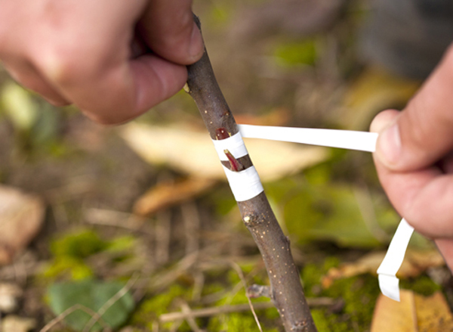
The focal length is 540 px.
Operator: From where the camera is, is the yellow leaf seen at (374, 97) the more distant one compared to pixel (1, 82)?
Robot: No.
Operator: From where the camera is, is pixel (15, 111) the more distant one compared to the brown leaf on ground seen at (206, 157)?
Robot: Yes.
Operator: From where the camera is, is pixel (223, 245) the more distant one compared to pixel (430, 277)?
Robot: Yes.
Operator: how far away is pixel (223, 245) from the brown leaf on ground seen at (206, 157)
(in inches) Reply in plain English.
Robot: They're about 2.6 inches apart.
